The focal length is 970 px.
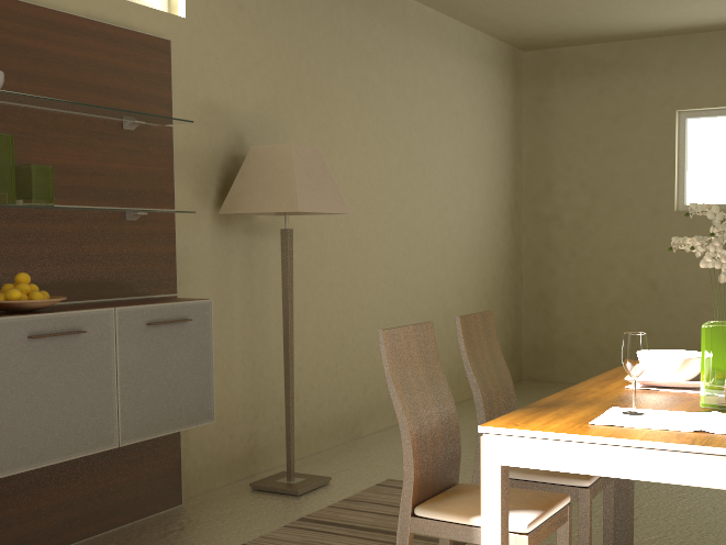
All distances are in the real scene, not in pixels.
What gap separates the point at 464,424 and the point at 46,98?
158 inches

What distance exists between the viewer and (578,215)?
864 centimetres

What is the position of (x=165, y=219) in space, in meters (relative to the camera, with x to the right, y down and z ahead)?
(-0.94, -0.25, 4.69)

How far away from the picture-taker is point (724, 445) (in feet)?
7.61

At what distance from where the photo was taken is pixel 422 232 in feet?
23.4

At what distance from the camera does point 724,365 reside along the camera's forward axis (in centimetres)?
280

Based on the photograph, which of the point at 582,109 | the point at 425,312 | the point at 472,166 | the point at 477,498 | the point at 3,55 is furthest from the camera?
the point at 582,109

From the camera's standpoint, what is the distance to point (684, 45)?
8.14m

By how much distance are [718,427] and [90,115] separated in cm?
291

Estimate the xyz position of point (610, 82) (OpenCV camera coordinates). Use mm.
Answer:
(2144, -1641, 8471)

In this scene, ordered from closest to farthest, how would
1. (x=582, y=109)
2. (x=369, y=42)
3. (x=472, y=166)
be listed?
(x=369, y=42) < (x=472, y=166) < (x=582, y=109)

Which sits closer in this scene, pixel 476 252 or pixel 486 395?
pixel 486 395

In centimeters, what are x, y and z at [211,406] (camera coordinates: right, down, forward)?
(-69, 61, 445)

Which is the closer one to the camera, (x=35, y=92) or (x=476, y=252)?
(x=35, y=92)

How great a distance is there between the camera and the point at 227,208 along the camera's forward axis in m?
4.98

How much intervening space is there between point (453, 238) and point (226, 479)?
3.13 meters

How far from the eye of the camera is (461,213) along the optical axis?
774cm

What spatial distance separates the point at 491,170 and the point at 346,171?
2.37m

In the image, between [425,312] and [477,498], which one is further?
[425,312]

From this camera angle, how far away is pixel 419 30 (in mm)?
7064

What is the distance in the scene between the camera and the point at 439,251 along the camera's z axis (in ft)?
24.3

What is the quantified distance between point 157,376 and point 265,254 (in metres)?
1.46

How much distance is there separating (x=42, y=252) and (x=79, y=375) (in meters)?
0.60
